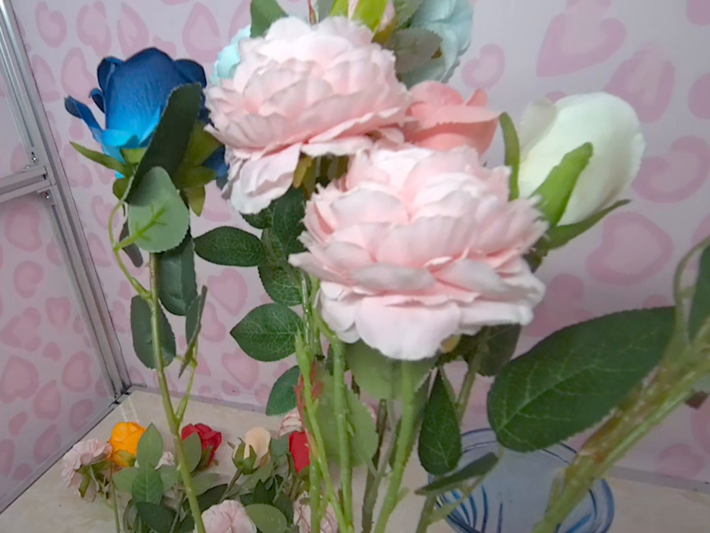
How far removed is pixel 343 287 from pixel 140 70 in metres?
0.128

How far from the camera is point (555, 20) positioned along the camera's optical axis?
1.725 ft

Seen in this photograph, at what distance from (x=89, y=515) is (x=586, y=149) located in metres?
0.672

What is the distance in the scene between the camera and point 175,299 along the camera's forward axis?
0.715 feet

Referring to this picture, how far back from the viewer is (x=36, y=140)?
0.715 metres

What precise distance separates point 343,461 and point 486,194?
12.1 centimetres

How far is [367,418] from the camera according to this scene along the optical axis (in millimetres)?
210

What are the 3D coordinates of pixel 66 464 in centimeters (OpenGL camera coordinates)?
(-39.3, -25.3, -58.1)

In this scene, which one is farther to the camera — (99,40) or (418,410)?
(99,40)

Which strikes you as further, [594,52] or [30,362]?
[30,362]

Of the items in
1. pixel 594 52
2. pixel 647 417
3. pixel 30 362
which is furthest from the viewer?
pixel 30 362

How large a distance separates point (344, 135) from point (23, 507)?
28.63 inches

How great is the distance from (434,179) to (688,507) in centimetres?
59.7

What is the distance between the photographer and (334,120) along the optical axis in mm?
163

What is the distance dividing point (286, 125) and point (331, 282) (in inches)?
1.96

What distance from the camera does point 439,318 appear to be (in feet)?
0.477

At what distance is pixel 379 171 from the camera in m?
0.150

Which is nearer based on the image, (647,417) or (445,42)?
(647,417)

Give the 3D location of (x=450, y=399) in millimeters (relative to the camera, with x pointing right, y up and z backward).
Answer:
(38, -54, -217)

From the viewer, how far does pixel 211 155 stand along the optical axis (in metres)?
0.226

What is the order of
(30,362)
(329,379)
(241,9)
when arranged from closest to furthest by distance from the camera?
(329,379)
(241,9)
(30,362)

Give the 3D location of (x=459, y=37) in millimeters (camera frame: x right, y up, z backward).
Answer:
(47, 104, -269)

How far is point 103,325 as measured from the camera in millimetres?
837
